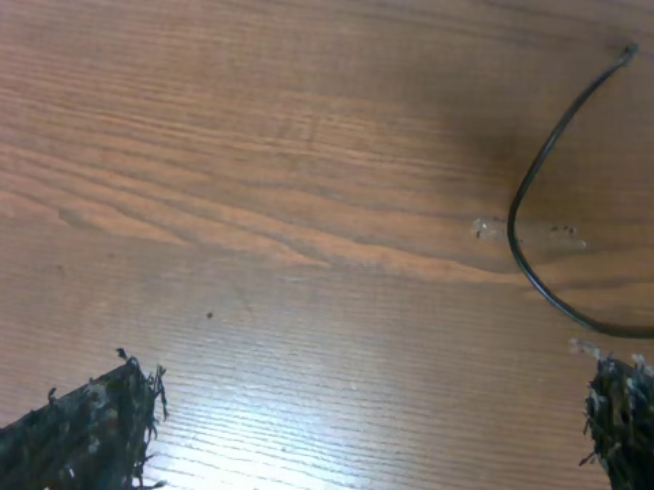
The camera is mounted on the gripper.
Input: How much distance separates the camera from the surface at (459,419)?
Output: 29.9 cm
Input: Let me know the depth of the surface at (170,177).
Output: 34.3 cm
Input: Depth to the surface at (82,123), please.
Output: 35.5 cm
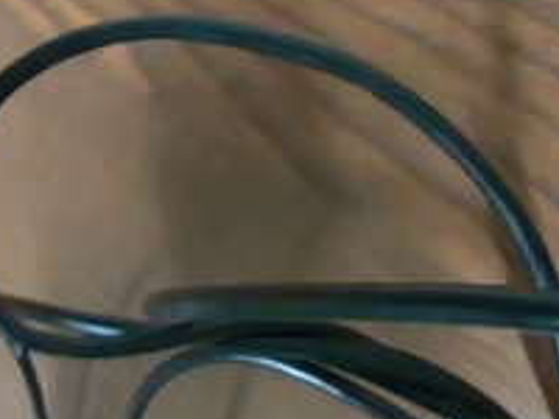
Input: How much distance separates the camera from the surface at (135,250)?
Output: 30.5 cm
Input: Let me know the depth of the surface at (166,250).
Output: 29.6 cm
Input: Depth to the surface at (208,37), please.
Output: 29.4 cm
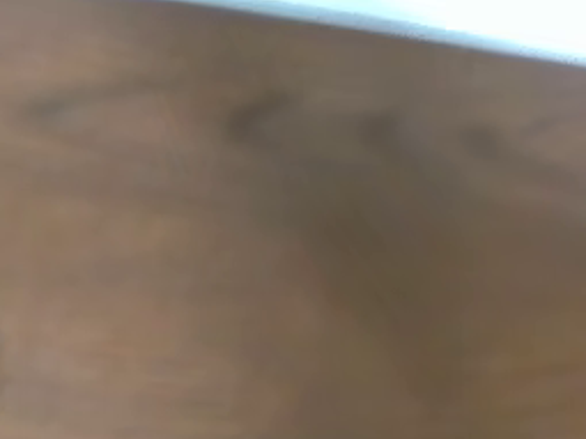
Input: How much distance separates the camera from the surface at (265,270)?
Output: 47.7 cm
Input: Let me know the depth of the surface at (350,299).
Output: 48.5 cm
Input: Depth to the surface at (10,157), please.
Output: 45.6 cm
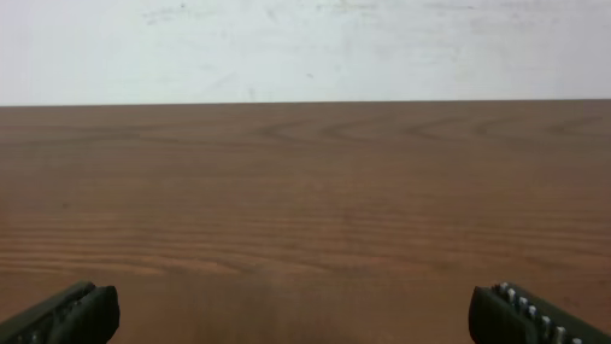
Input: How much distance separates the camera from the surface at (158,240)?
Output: 35.3 cm
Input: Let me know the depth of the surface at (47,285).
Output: 30.9 cm
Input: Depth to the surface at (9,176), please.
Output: 44.1 cm
